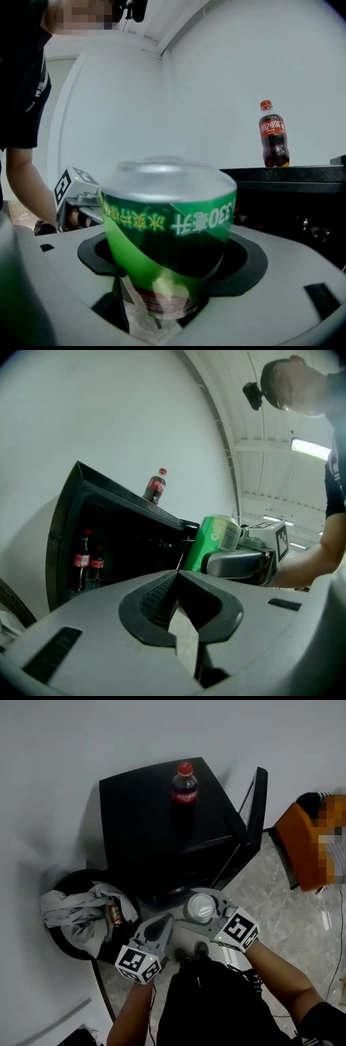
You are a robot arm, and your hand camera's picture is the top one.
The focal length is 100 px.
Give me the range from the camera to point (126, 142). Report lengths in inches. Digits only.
29.4
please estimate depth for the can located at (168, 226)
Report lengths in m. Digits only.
0.066
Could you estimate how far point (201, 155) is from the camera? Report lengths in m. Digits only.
0.701
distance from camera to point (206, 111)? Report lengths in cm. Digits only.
63.4
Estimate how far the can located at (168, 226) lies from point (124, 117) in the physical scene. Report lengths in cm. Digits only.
92.1
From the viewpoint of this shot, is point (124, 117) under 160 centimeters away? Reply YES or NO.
YES
